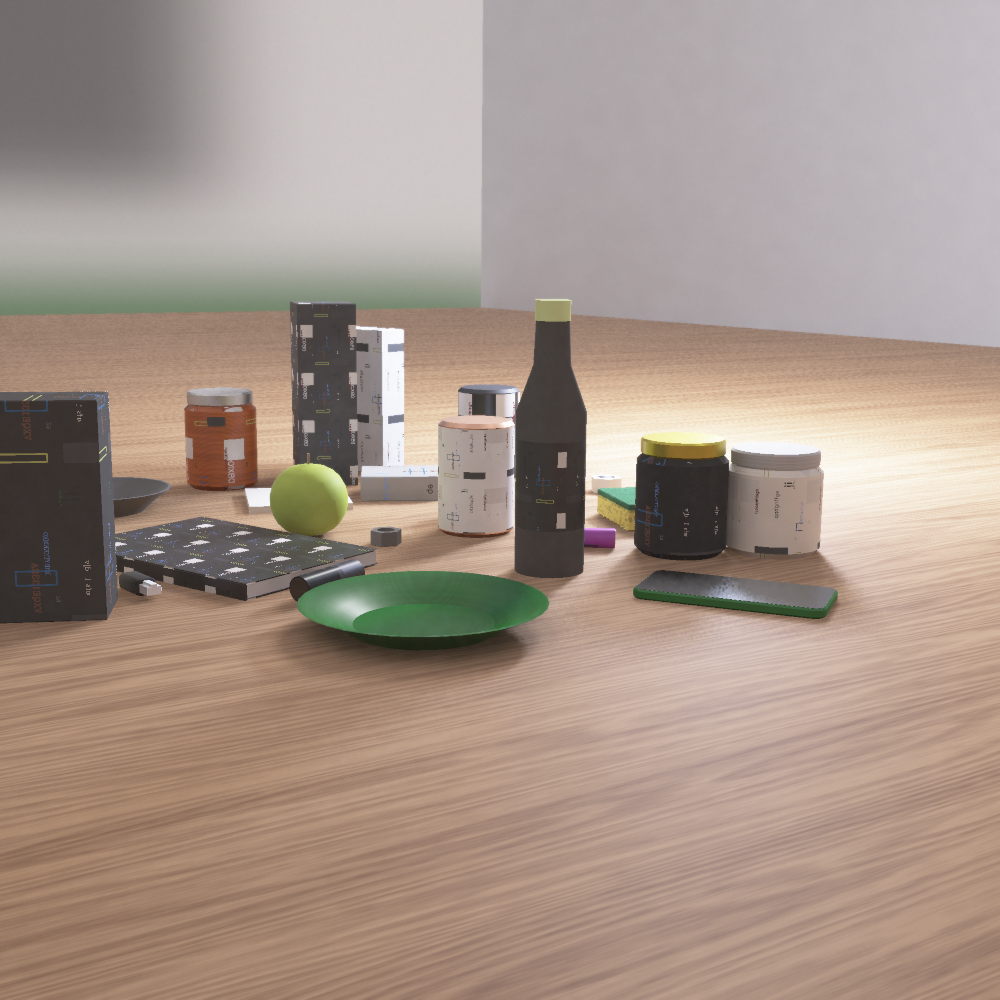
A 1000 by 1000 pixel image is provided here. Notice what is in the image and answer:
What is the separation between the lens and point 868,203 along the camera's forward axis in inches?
171.21

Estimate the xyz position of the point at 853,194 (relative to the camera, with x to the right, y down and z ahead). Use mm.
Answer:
(1191, -1029, 4400)

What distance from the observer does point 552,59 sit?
5.793m

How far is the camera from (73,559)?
952 mm

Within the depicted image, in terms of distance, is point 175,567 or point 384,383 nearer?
point 175,567

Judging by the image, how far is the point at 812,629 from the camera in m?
0.957

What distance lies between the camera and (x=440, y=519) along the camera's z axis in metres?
1.270

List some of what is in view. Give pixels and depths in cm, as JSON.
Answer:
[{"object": "plate", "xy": [423, 608], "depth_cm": 98.9}, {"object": "box", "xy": [399, 483], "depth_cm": 143.1}]

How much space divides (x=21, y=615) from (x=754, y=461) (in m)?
0.626

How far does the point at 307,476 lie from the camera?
4.023ft

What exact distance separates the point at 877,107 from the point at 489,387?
3200mm

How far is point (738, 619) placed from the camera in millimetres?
982

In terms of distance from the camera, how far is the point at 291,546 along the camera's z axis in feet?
3.770

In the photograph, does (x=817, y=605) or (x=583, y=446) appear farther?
(x=583, y=446)

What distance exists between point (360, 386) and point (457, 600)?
65.2cm

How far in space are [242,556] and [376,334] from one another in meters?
0.530

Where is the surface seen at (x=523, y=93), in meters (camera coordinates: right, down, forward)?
(0.108, -1.870, 6.010)

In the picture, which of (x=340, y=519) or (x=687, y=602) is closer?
(x=687, y=602)
